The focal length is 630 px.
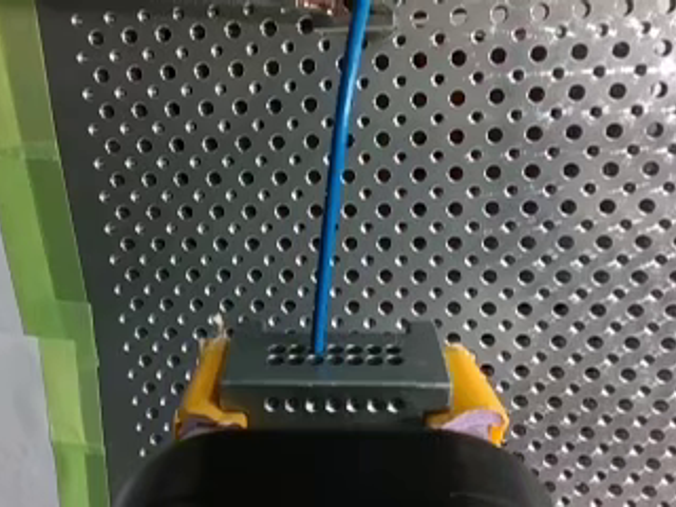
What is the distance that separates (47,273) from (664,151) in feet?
1.22

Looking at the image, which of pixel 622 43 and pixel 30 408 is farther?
pixel 30 408

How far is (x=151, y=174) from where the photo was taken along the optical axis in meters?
0.38

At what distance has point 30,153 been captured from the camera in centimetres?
38.6

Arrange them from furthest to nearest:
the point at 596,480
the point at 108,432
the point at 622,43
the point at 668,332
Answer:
the point at 108,432
the point at 596,480
the point at 668,332
the point at 622,43

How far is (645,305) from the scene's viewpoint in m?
0.36

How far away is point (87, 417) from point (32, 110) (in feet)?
0.68

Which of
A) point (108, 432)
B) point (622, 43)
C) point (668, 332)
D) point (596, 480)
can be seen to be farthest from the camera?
point (108, 432)

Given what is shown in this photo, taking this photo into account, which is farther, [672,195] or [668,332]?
[668,332]

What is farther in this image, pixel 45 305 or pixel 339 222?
pixel 45 305

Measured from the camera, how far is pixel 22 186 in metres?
0.39

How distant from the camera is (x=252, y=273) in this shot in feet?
1.29

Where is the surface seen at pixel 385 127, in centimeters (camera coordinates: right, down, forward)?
(2.6, -6.9, 35.3)

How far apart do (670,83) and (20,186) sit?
0.37m

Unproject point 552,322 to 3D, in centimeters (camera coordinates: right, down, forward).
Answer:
(12.5, 4.0, 37.3)

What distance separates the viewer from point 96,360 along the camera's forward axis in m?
0.42

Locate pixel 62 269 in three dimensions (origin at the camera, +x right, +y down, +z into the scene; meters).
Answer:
(-0.177, 0.010, 0.406)

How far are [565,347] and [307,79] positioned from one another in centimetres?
21.4

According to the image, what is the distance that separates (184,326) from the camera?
406mm

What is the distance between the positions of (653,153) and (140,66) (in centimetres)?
28.2

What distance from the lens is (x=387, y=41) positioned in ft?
1.12

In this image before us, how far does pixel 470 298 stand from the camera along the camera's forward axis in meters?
0.38

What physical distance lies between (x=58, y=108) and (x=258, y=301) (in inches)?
6.46
